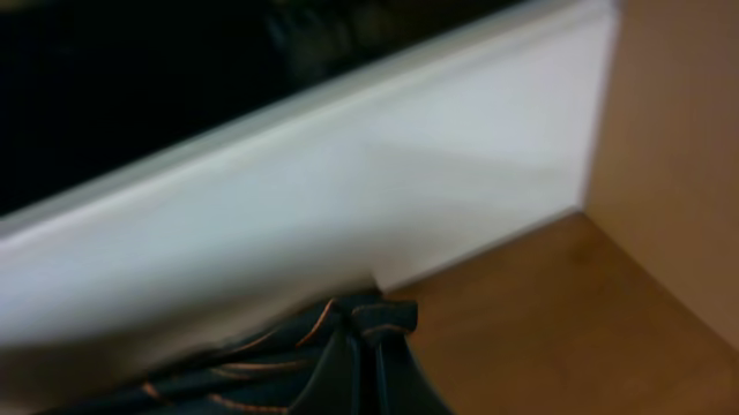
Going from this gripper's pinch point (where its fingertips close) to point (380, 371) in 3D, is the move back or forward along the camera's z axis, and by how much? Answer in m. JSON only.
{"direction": "back", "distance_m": 0.028}

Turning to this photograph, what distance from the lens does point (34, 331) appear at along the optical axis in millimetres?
482

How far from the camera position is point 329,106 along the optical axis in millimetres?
431

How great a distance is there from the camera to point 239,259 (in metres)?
0.51

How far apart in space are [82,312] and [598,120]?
76.9 cm

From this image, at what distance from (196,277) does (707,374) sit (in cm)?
67.3

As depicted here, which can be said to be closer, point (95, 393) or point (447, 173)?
point (447, 173)

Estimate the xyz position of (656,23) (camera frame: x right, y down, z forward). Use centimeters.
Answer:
(33.3, -20.9, 42.5)

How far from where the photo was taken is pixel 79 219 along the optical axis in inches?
16.31

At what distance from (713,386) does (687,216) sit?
21.2 cm

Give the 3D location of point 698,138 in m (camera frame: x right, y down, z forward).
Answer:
(0.387, -0.078, 0.433)

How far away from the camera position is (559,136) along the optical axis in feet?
1.81

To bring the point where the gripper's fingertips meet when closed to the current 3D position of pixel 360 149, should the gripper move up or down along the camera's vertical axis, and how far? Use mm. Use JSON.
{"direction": "up", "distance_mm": 104}

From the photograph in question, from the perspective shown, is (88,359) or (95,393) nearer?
(88,359)

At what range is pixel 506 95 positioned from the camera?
1.570 ft

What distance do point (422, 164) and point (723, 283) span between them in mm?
409

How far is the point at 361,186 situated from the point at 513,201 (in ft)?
0.90

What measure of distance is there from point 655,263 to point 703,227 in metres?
0.10

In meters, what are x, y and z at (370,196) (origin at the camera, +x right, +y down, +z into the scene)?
(0.005, -0.013, 0.513)

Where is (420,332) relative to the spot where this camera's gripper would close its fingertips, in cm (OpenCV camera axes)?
(8.7, 16.7, 49.9)

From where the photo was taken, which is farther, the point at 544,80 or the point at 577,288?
the point at 577,288

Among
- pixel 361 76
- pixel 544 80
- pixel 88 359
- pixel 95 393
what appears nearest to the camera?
pixel 361 76

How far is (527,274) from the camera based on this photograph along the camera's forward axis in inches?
24.18

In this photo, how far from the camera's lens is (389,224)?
0.56 metres

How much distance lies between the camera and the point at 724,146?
16.21 inches

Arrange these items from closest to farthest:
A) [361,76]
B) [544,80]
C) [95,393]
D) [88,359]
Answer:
[361,76] → [544,80] → [88,359] → [95,393]

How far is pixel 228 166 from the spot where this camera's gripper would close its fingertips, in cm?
37.3
